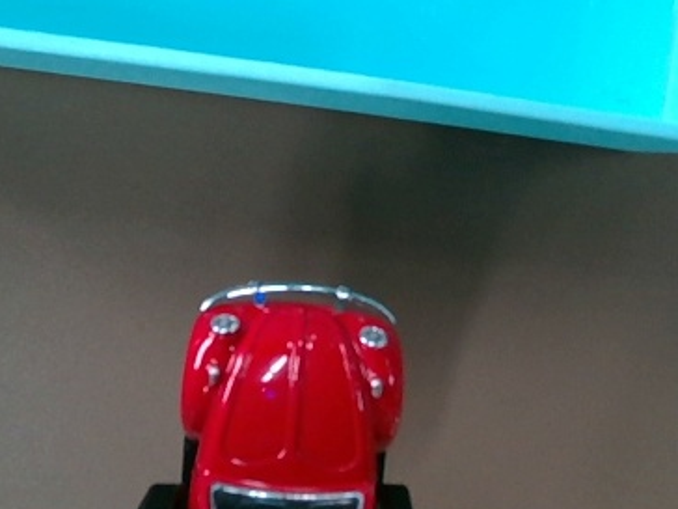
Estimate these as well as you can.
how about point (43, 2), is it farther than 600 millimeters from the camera no
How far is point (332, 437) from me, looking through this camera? approximately 145 millimeters
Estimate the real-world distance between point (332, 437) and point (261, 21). approximately 160 millimeters
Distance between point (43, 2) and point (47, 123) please approximately 39 millimeters
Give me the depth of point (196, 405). approximately 155 millimeters
